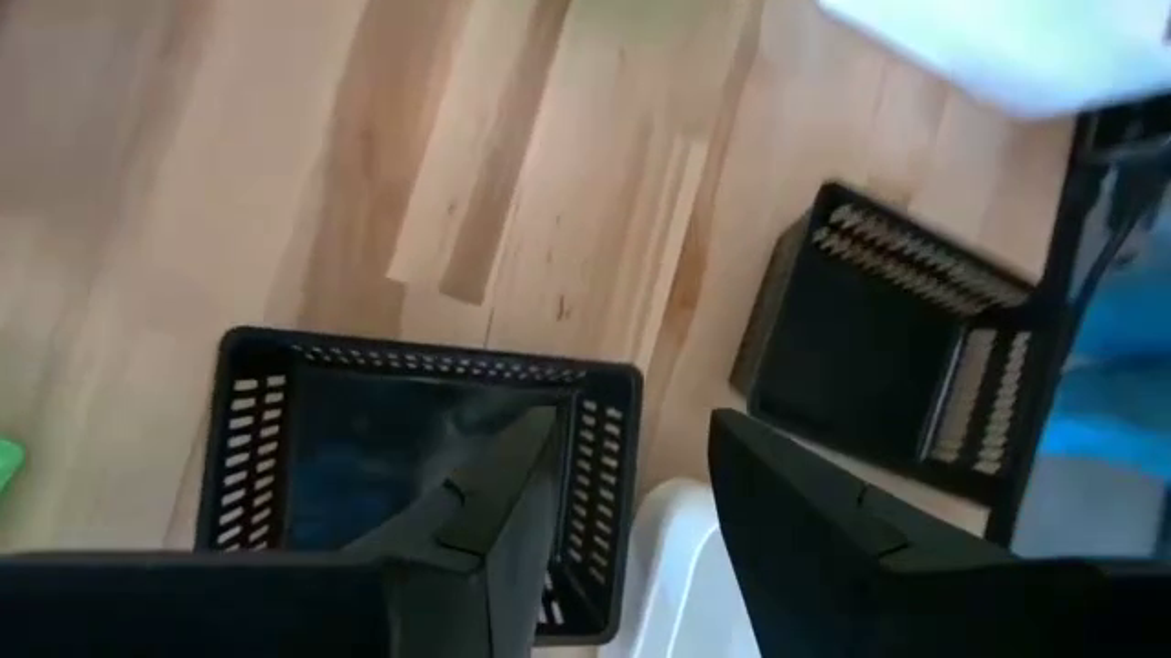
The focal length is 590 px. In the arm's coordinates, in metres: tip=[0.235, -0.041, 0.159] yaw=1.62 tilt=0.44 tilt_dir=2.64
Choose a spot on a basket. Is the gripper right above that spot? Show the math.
Basket: at (884, 348)
Where the gripper would land: (529, 383)
Gap right in the picture ~ 0.200 m
Gap up in the picture ~ 0.015 m
Picture right, in the arm's axes = (cos(yaw), sin(yaw)) = (cos(1.62), sin(1.62)) = (-0.049, 0.999)
Picture up, in the arm's axes = (-sin(yaw), cos(yaw)) = (-0.999, -0.049)
Move = gap right * picture right + gap up * picture up = 0.200 * (-0.049, 0.999) + 0.015 * (-0.999, -0.049) = (-0.025, 0.199) m
Target = tip + move = (0.235, -0.041) + (-0.025, 0.199) = (0.210, 0.158) m
Length of the move = sqrt((-0.025)**2 + 0.199**2) = 0.201 m
Lined up (within 0.02 m)? 0.201 >= 0.02, so no
